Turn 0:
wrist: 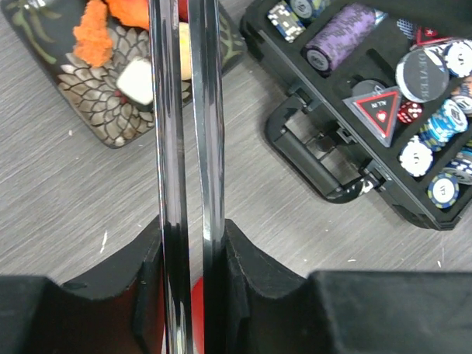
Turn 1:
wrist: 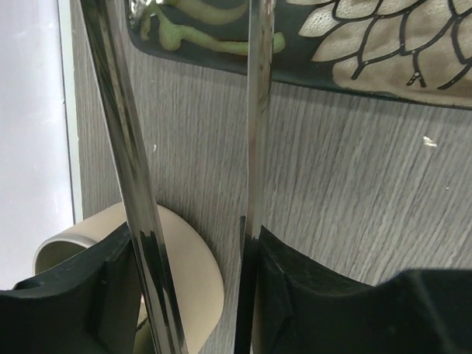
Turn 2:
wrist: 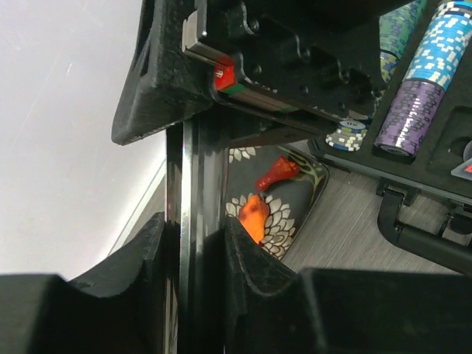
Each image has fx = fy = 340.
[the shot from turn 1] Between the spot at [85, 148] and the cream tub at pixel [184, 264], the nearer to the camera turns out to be the cream tub at pixel [184, 264].
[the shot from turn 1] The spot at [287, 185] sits 18.0 cm from the camera.
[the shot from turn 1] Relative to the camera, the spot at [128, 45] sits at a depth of 19.3 cm.
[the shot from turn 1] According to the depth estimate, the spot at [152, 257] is 10.0 cm from the camera.
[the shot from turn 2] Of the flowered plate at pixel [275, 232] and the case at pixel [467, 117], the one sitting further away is the flowered plate.
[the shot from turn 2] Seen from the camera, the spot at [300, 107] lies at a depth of 10.2 cm.
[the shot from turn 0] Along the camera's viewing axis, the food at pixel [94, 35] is 31.7 cm out.
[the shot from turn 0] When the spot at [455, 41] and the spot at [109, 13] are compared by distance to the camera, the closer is the spot at [109, 13].
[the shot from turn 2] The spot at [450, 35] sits 34.3 cm from the camera.
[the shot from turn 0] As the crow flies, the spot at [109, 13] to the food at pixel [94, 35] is 4.5 cm.
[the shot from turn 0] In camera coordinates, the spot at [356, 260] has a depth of 43.1 cm.
